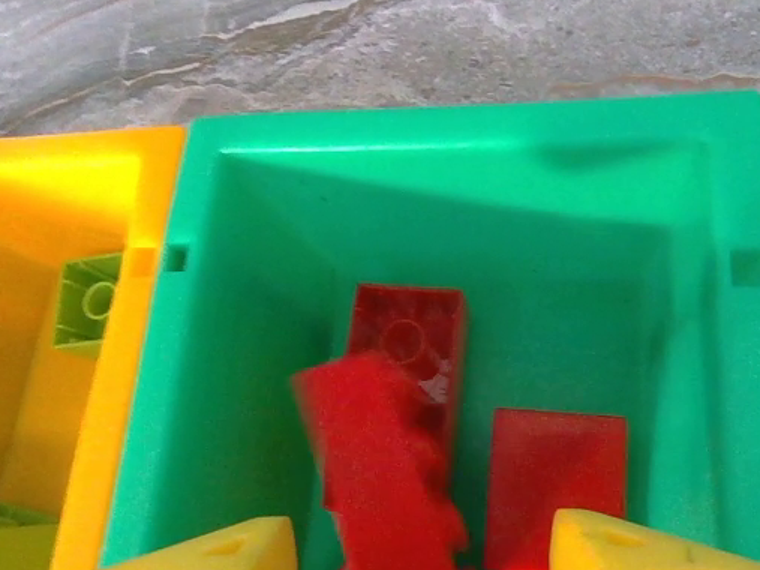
[request] Are the jaws located right of the orange-yellow bin at pixel (x=30, y=413) in this frame? Return a boolean.
[reply] true
[request] If the camera-carrying gripper advances 5 centimeters, do the fingertips stop short of the point even with the orange-yellow bin at pixel (x=30, y=413)? Return a boolean.
[reply] true
